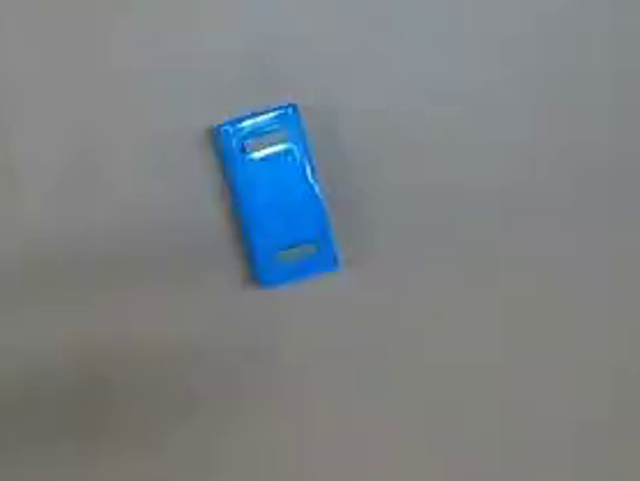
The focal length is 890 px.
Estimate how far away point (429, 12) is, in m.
0.575
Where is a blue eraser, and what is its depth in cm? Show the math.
Position in the image: (263, 148)
Opposite edges: (254, 114), (299, 278)
Size in pixels = √((299 − 254)² + (278 − 114)²) = 170 px
Actual size ≈ 10.6 cm
Distance = focal length × actual size ÷ size in pixels = 890 × 10.6 ÷ 170 = 55.5 cm
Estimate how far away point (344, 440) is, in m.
0.601
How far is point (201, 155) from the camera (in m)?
0.583
